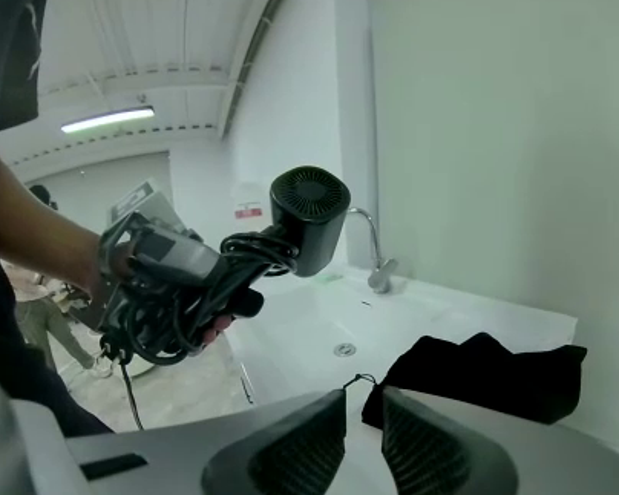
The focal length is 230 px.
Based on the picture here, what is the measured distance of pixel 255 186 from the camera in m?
1.783

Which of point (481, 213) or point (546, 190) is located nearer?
point (546, 190)

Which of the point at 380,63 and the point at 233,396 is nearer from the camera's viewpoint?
the point at 380,63

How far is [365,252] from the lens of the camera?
0.937 metres

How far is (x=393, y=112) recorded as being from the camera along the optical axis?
0.784 metres

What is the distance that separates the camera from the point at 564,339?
0.749ft

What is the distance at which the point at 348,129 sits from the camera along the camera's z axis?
85.7cm

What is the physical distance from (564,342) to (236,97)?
381.7 cm

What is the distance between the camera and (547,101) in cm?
31.6

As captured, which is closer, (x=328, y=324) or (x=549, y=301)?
(x=549, y=301)

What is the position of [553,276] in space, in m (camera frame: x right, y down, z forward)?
(0.571, 0.057, 0.352)

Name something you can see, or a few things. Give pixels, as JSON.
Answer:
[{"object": "bag", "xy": [484, 379]}]

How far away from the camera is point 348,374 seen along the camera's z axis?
0.516 m

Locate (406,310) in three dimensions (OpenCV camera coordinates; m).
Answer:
(0.246, 0.162, 0.541)

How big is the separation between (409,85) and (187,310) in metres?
0.922

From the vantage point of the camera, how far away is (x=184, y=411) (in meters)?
1.186

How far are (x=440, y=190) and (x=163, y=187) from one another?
4.766m

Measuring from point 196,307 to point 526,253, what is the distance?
66.9 cm
